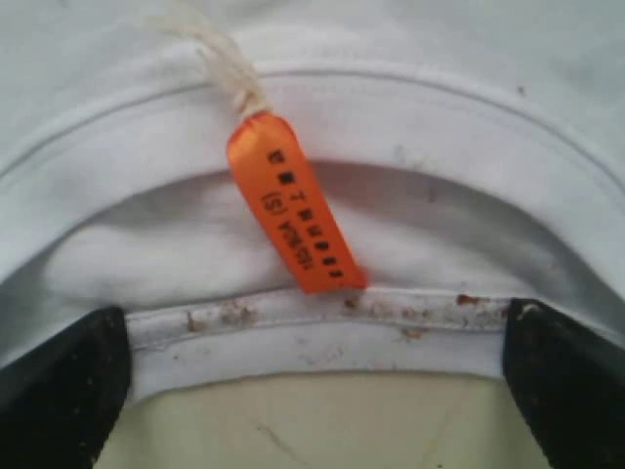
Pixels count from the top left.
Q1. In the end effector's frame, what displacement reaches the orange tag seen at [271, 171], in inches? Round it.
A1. left by 0 inches, up by 2 inches, back by 1 inch

